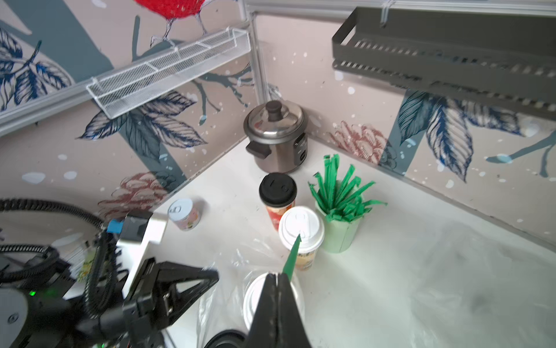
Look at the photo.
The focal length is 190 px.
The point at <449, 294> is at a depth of 16.9 in.
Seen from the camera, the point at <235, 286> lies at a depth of 19.3 in.
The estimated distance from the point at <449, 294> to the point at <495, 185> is 11.8 in.
